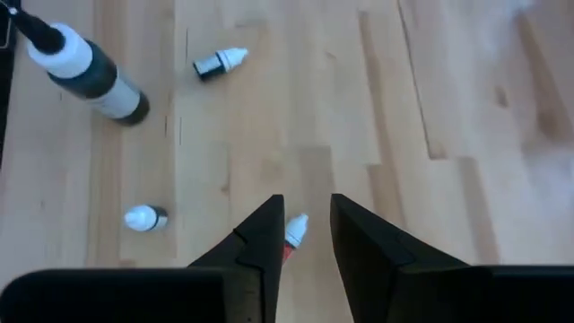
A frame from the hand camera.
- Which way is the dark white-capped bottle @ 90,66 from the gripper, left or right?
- left
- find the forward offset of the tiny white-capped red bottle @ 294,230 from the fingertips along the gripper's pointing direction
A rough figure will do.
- approximately 0.10 m
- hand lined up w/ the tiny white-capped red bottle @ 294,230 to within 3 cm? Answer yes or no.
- no
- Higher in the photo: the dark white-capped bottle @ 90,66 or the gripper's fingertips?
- the dark white-capped bottle @ 90,66
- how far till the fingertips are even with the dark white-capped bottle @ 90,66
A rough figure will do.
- approximately 0.09 m
